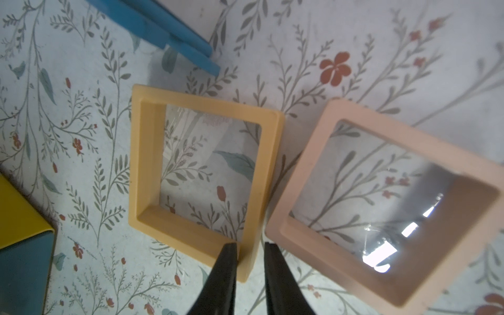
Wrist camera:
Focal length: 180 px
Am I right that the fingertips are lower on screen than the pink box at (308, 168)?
yes
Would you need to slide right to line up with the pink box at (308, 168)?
yes
